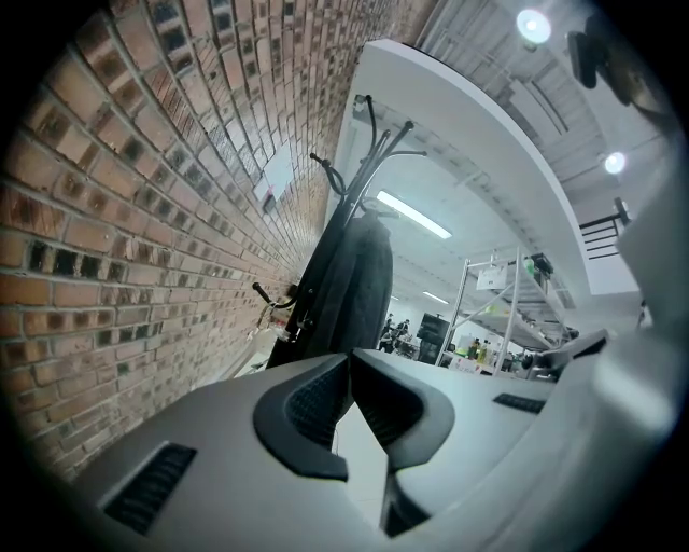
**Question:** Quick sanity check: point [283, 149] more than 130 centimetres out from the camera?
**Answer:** no

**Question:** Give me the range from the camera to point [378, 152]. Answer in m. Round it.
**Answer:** around 0.46 metres

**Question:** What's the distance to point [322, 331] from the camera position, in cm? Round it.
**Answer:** around 25 centimetres

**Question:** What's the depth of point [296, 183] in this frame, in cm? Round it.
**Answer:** around 99 centimetres

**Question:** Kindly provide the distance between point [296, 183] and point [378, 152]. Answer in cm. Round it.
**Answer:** around 73 centimetres

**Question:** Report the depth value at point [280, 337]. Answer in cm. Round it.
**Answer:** around 34 centimetres

